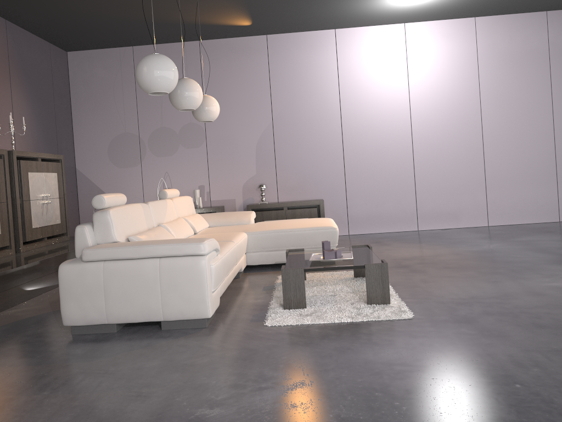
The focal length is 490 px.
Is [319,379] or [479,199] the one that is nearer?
[319,379]

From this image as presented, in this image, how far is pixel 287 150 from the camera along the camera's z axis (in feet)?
23.4

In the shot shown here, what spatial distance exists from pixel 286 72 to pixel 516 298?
15.9 ft

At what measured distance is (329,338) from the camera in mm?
2616

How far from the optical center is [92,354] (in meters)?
2.62

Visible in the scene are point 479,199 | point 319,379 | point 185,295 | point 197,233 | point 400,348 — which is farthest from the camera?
point 479,199

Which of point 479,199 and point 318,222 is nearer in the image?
point 318,222

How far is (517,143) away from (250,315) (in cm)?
541

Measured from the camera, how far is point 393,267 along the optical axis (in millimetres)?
4464

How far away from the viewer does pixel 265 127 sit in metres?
7.13

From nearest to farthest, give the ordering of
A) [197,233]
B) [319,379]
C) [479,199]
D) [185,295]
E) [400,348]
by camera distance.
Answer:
[319,379] → [400,348] → [185,295] → [197,233] → [479,199]

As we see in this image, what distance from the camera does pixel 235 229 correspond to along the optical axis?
4.87 metres

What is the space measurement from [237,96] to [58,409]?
563cm

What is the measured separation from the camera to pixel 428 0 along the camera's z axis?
615cm

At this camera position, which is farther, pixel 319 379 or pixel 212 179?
pixel 212 179

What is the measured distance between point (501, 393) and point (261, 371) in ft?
3.30

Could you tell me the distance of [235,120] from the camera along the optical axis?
715 cm

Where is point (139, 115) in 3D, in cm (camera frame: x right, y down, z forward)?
(-211, -106, 723)

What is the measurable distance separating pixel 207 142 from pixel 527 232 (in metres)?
4.51

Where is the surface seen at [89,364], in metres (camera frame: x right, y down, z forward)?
(-0.97, 0.90, 2.47)

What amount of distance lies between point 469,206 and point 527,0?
9.33 ft

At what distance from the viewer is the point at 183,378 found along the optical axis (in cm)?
221

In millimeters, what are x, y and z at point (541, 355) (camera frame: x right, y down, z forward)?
(1174, 758, 2192)
